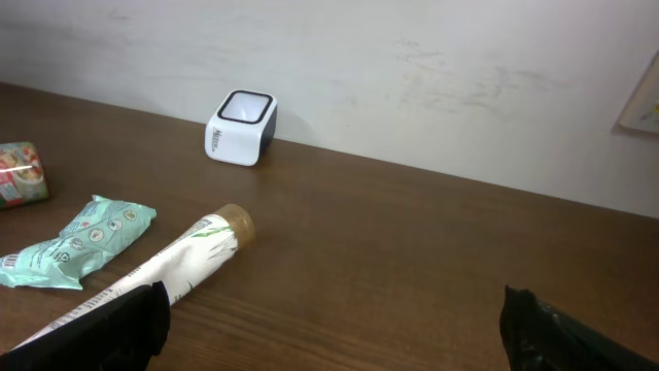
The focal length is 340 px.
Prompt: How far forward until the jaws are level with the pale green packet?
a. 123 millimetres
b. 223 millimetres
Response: a

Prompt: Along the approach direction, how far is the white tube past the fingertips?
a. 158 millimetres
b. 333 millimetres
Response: a

